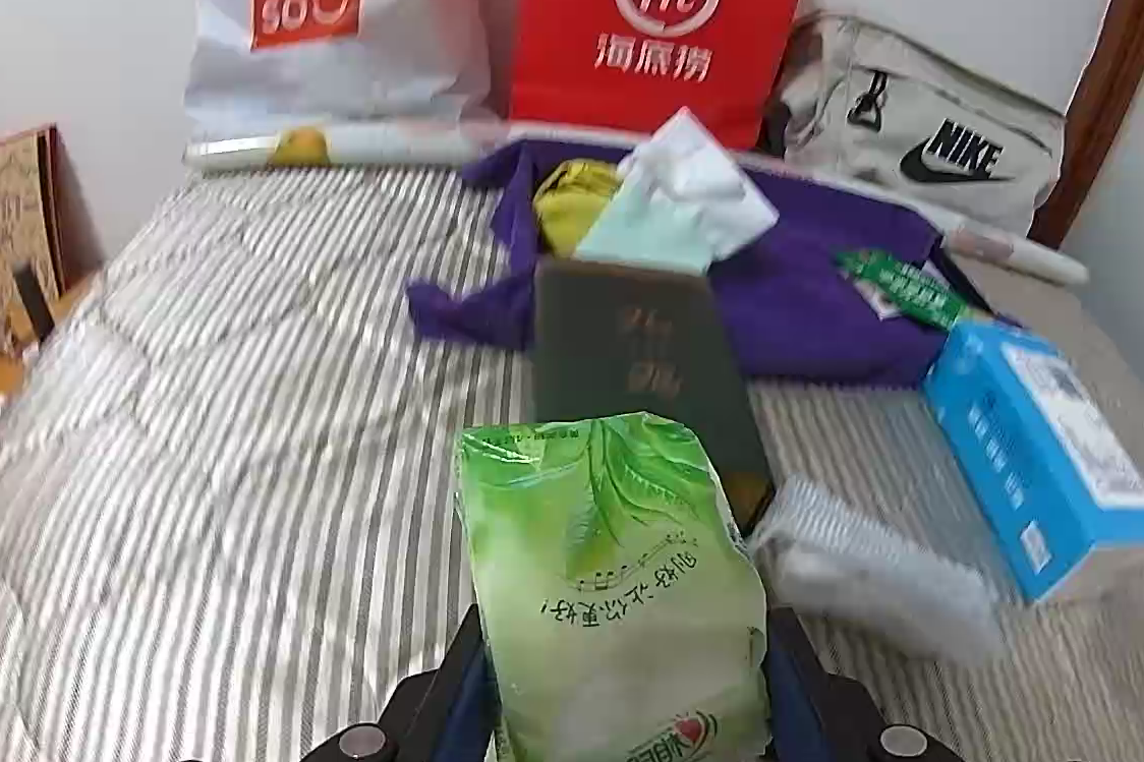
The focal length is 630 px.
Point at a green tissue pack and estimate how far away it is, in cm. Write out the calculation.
Location: (621, 598)
Opposite edges: (484, 627), (762, 587)
Apparent size = √((762 − 484)² + (627 − 587)²) = 281 px
True size ≈ 5.0 cm
Distance = focal length × true size ÷ apparent size = 630 × 5.0 ÷ 281 = 11.2 cm
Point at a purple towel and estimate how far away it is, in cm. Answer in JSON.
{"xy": [796, 323], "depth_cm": 30.9}
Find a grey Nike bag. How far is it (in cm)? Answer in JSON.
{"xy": [875, 107], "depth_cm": 47.5}
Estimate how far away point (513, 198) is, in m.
0.344
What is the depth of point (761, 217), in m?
0.337
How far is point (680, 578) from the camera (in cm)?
10.8
